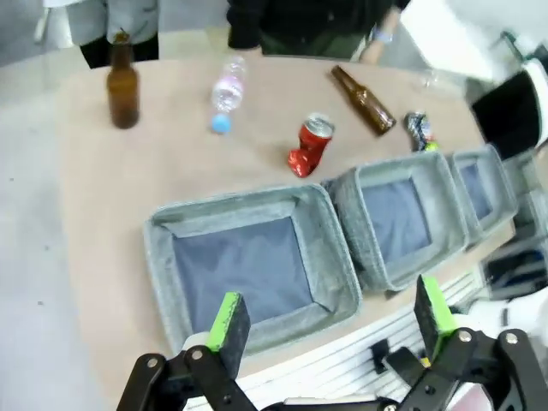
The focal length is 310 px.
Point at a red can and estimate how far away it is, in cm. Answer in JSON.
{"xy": [308, 145], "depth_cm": 49.2}
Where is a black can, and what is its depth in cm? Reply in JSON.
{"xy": [418, 131], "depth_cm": 70.3}
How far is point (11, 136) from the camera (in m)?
1.069
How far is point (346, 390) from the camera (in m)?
0.625
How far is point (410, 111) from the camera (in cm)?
76.1
